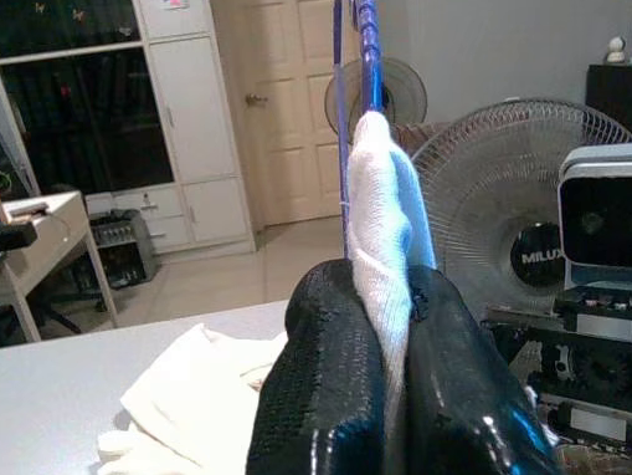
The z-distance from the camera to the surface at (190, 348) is 601 millimeters.
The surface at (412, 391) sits 63 millimeters from the camera.
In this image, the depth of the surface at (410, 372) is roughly 65 millimeters.
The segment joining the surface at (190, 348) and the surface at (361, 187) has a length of 565 millimeters.
